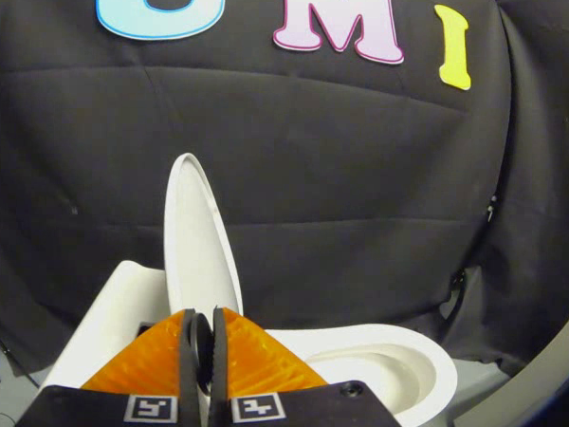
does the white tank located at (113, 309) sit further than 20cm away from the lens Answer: Yes.
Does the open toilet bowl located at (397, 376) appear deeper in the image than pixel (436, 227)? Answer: No.
